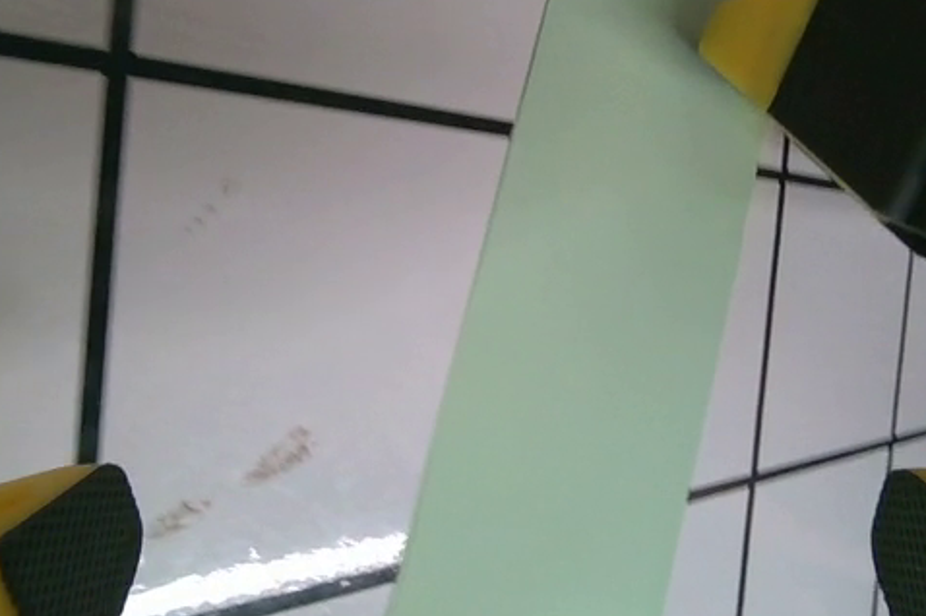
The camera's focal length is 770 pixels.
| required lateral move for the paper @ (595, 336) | Right. |
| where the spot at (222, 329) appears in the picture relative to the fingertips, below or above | Above. |
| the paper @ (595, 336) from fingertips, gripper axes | Right 2.5 cm, down 4.3 cm and forward 9.8 cm. |
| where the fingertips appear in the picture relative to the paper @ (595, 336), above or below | Below. |
